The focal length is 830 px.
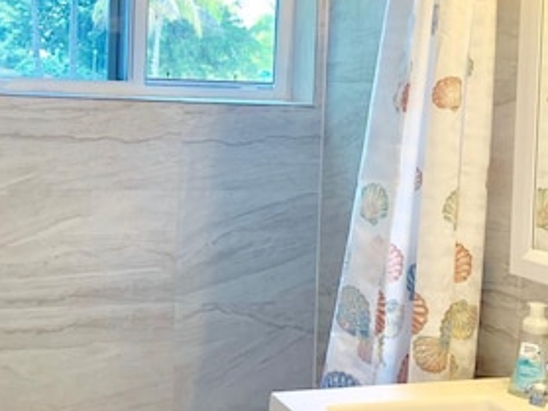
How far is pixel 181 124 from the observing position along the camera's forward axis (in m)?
2.26

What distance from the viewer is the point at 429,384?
63.0 inches

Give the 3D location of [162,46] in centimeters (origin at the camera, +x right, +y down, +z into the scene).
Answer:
(-32, -45, 233)

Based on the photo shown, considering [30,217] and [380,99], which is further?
[30,217]

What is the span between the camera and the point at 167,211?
227 cm

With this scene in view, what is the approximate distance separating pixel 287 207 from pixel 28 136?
0.76 m

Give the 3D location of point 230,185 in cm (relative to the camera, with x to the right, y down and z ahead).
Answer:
(-12, -6, 233)

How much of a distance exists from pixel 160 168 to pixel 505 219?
956mm

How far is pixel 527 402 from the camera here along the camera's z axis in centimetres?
154

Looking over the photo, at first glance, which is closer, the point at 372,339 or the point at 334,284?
the point at 372,339

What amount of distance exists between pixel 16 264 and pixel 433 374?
3.61ft

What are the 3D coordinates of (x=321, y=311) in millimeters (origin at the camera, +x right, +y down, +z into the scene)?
(131, 303, 2447)

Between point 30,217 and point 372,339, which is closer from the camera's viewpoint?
point 372,339

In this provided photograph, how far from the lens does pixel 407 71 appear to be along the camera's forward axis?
5.62 ft

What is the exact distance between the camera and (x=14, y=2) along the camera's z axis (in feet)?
7.12

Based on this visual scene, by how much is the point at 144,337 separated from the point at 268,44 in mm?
923

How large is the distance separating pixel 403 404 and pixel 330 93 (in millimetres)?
1089

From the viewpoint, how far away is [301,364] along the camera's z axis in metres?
2.46

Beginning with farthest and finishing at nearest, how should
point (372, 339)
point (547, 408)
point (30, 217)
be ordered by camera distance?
point (30, 217), point (372, 339), point (547, 408)

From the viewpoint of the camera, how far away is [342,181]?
2.31 meters

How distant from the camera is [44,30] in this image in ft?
7.24

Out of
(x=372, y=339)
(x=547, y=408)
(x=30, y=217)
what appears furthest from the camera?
(x=30, y=217)

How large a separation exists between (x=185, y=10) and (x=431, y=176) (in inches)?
40.1
